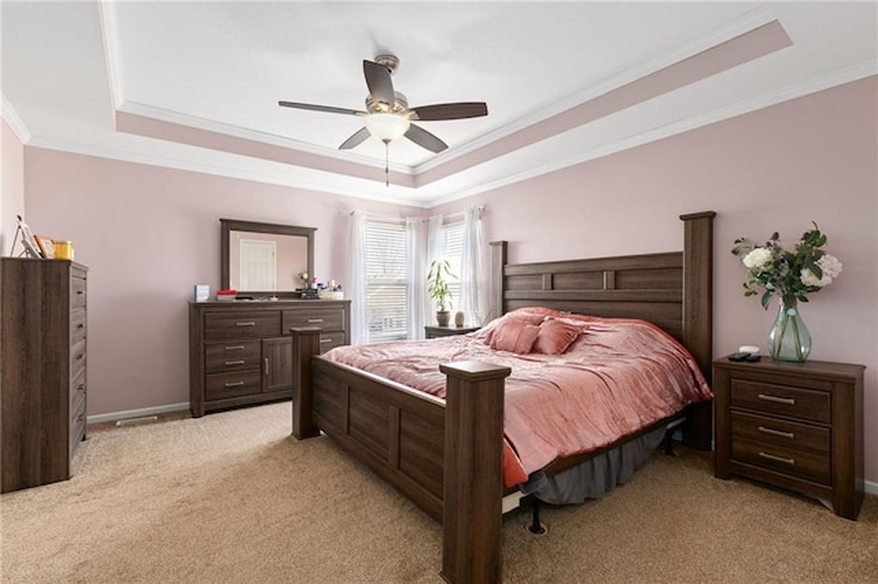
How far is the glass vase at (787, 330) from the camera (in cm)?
262.1
